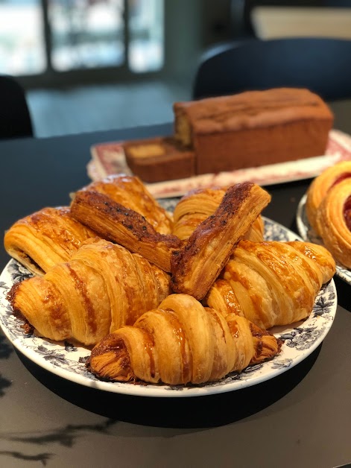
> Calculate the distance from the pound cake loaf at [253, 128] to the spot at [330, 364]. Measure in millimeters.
361
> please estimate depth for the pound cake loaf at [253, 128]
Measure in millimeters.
922
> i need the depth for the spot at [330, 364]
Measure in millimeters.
631
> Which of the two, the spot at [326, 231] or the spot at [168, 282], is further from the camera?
spot at [326, 231]
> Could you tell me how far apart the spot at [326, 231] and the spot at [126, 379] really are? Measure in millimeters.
253
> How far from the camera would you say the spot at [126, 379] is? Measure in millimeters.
564
